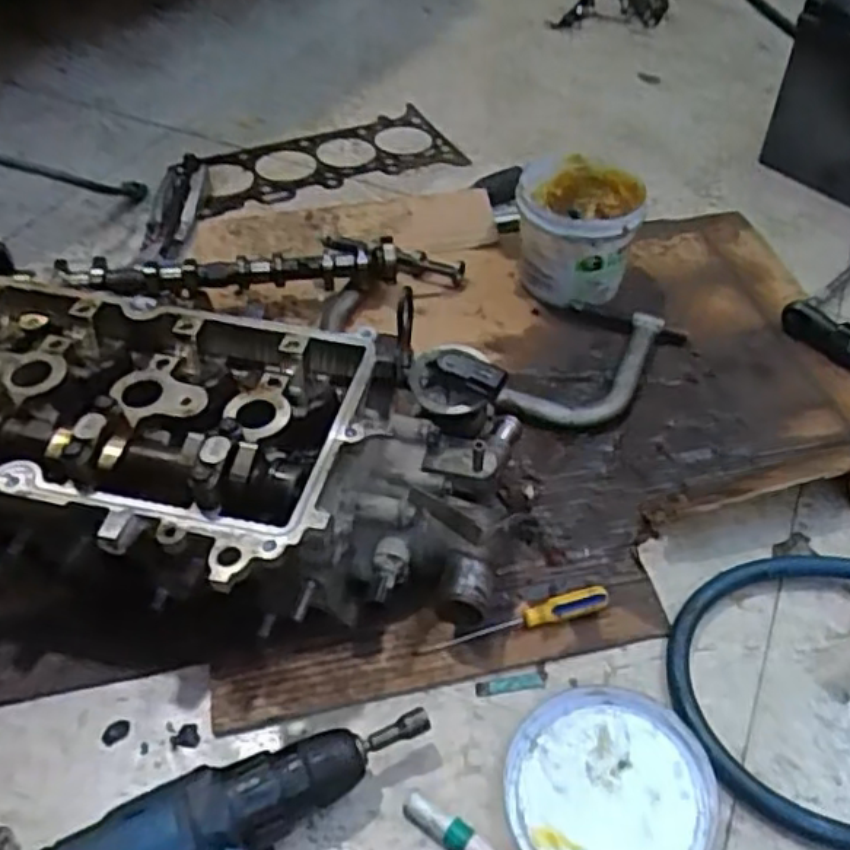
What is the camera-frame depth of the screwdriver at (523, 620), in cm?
55.7
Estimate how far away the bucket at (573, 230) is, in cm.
82.5
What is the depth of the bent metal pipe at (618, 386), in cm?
73.6
